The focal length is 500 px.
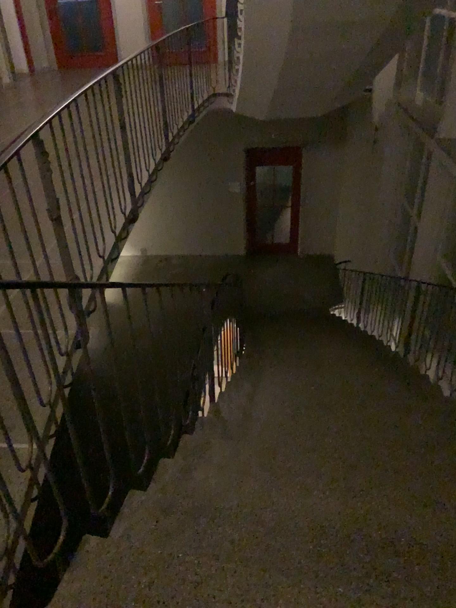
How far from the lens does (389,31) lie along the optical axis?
423 cm

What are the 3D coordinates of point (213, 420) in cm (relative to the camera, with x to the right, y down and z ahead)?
(-7, 69, 282)

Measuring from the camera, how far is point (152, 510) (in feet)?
5.70

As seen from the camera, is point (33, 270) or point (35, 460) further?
point (33, 270)

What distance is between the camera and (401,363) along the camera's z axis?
15.1 feet

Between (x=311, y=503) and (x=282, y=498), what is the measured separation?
0.35ft

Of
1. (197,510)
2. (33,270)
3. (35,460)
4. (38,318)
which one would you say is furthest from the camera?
(197,510)

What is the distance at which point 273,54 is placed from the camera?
15.0ft

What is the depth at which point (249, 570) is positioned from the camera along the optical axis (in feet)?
4.63

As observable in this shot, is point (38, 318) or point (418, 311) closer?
point (38, 318)

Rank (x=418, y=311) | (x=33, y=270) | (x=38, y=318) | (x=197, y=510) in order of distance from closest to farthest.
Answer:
(x=38, y=318), (x=33, y=270), (x=197, y=510), (x=418, y=311)

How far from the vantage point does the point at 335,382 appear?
3.89 m

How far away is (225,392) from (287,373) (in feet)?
2.86

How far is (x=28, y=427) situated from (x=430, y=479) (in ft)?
5.69

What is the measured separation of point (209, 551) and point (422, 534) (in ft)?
2.35

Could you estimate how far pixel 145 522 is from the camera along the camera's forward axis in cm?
165

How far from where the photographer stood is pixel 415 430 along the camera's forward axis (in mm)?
2877

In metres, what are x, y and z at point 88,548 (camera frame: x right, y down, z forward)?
(-0.41, 0.73, 1.47)

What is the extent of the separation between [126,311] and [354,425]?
1.55m

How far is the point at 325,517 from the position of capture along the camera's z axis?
1754mm

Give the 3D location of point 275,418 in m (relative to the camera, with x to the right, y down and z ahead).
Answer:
(0.28, 0.70, 2.92)

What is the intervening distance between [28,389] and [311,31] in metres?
3.66
